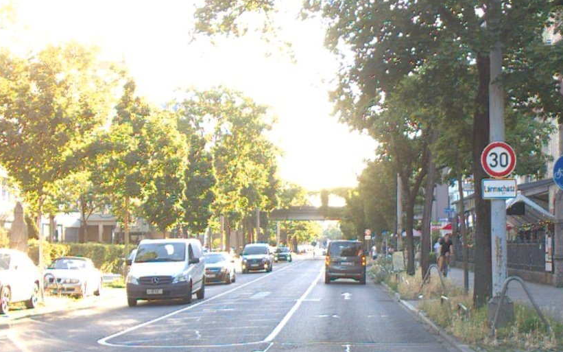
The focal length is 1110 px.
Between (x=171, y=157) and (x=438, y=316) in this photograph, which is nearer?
(x=438, y=316)

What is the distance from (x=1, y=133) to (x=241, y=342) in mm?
17341

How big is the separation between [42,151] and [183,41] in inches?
471

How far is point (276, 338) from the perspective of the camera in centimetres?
1878

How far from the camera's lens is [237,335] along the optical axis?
19341mm

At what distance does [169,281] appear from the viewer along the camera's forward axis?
1303 inches

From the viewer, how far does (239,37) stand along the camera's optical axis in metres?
25.6

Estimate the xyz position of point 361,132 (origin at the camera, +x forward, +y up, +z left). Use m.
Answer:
(48.28, 1.83, -3.48)

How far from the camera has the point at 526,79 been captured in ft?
66.0

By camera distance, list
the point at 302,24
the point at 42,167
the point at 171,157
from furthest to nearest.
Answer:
the point at 171,157
the point at 42,167
the point at 302,24

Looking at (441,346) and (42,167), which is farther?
(42,167)

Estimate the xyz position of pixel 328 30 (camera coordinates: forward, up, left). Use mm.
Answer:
(24333, 3011, -1033)

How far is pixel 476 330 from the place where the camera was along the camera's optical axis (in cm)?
1770

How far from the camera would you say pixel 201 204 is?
70.3m

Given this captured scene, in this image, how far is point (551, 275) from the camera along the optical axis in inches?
1389

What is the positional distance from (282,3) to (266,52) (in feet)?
3.81

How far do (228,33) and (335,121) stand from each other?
2589 centimetres

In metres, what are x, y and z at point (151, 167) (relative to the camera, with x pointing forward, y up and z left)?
(49.63, 0.33, 5.76)

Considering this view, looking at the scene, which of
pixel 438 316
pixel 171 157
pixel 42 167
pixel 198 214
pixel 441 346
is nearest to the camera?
pixel 441 346

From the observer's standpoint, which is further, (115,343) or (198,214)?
(198,214)

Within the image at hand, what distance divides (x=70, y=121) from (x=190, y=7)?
34.9ft

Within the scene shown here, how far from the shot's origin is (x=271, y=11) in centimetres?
2542

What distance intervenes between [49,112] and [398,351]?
63.6 feet
